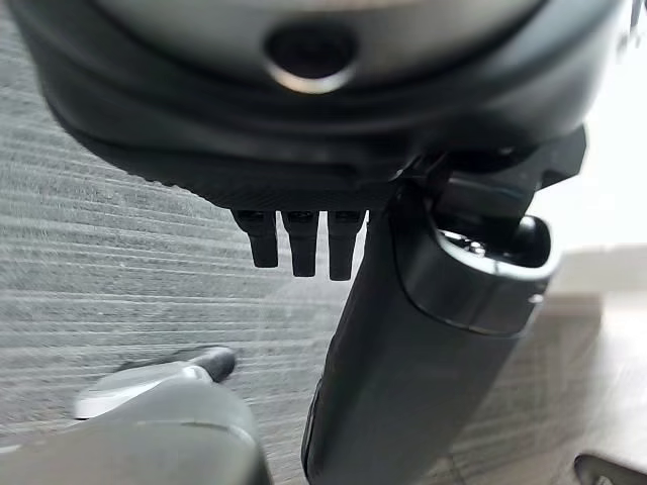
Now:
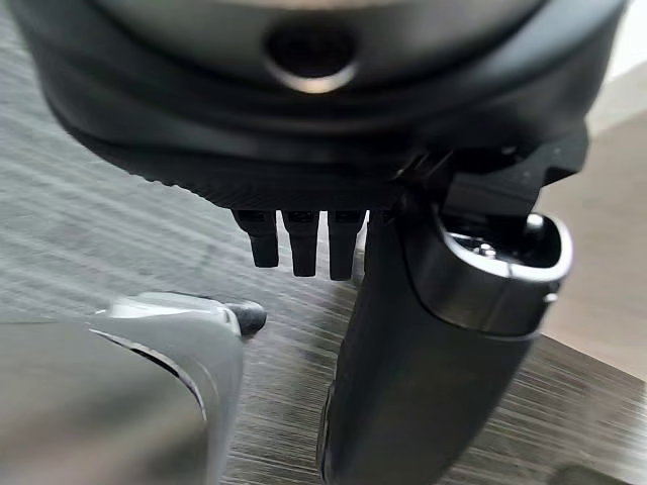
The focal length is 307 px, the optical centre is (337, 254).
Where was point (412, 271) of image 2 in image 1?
on the gripper
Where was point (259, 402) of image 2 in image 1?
hidden
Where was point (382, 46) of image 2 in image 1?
on the gripper
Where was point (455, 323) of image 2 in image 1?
on the gripper
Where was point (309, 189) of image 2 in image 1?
on the gripper
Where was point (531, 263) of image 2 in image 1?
on the gripper
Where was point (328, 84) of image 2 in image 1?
moved
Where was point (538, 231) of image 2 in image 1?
on the gripper
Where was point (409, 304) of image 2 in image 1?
on the gripper
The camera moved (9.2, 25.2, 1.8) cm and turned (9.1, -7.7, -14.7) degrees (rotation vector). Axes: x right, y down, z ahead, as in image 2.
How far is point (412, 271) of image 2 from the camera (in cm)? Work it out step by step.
Same point in image 1: it moves with the camera, so can't triangulate
Estimated depth: about 7.5 cm
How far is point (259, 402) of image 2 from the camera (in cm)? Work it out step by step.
Same point in image 1: hidden, so can't triangulate
Estimated depth: about 58.9 cm
